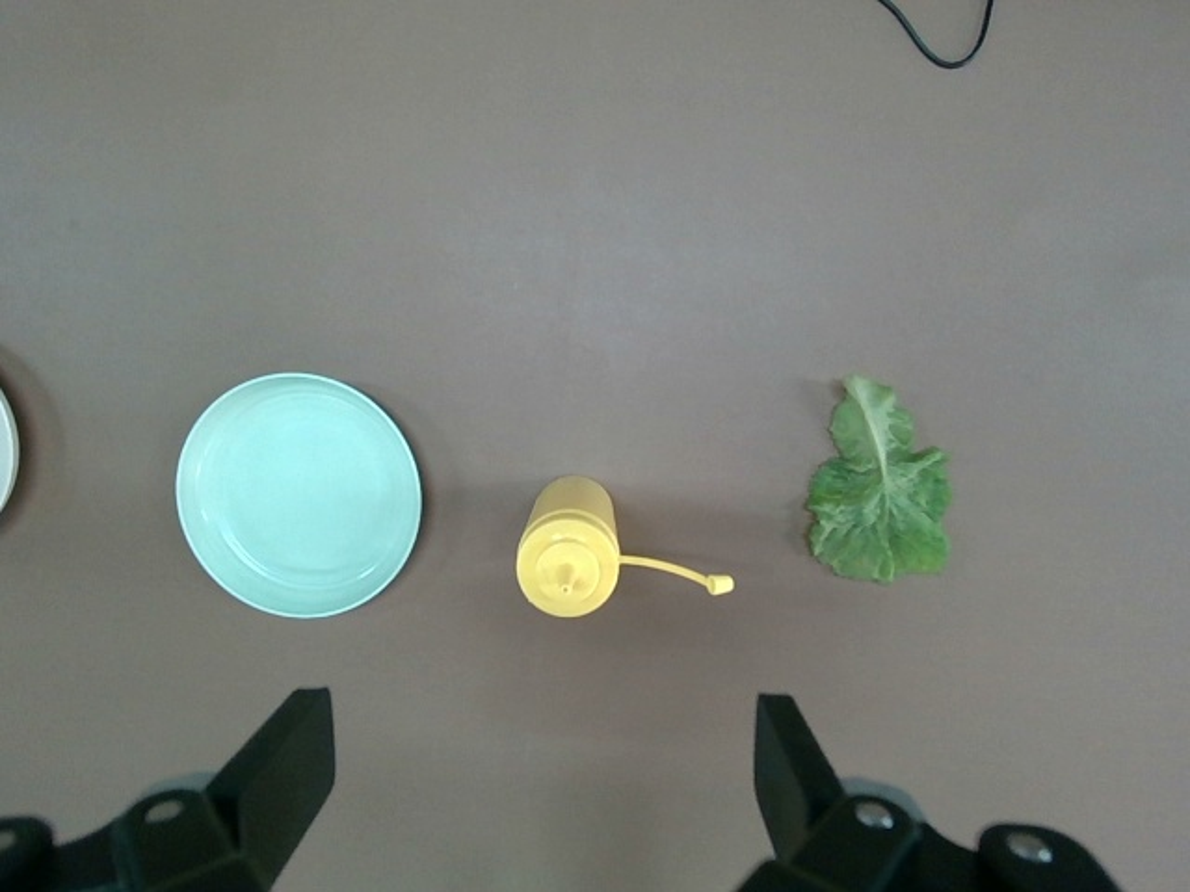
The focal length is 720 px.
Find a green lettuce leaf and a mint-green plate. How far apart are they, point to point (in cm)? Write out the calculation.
Green lettuce leaf: pixel (878, 502), depth: about 57.1 cm
Mint-green plate: pixel (300, 487), depth: about 59.0 cm
Offset across the image: about 46.8 cm
Depth offset = 59.0 - 57.1 = 1.9 cm
Distance = sqrt(offset across the image^2 + depth offset^2) = sqrt(46.8^2 + 1.9^2) = 46.8 cm
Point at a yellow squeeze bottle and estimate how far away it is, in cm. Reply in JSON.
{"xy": [568, 556], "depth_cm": 42.3}
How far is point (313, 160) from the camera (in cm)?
56.7
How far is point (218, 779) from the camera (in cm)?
11.5
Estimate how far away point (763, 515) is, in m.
0.591
